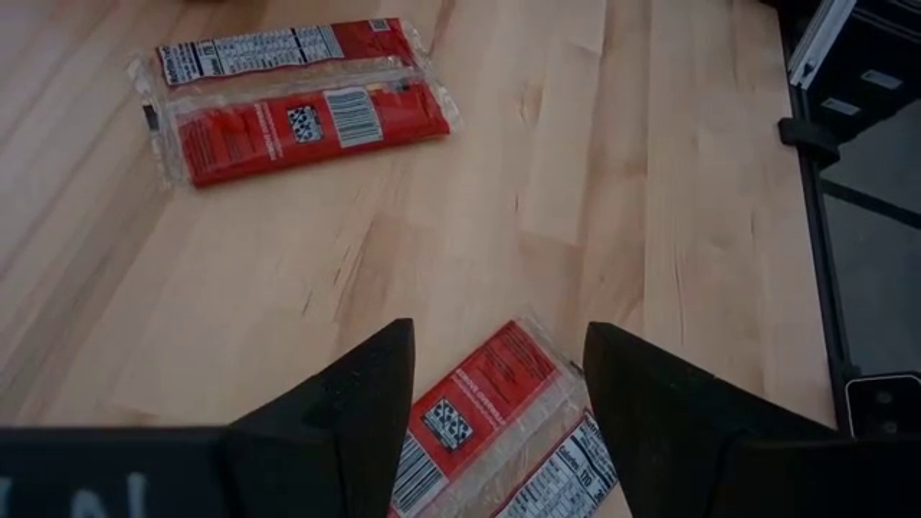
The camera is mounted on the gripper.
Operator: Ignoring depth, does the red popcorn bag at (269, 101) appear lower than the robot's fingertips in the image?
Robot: No.
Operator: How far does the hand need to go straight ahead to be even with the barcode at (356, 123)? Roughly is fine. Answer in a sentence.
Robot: Moving straight along its axis, the tool tip reaches the level of the barcode at (356, 123) after 0.21 meters.
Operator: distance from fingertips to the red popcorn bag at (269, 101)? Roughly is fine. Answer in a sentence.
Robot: The Euclidean distance from the gripper fingertips to the red popcorn bag at (269, 101) is 0.25 meters.
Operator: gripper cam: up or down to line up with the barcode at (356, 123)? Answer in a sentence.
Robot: For the jaws to point directly at the barcode at (356, 123), the camera frame direction is up.
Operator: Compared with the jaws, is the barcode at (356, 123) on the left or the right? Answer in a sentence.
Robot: Aligning the TCP with the barcode at (356, 123) requires a shift to the left.
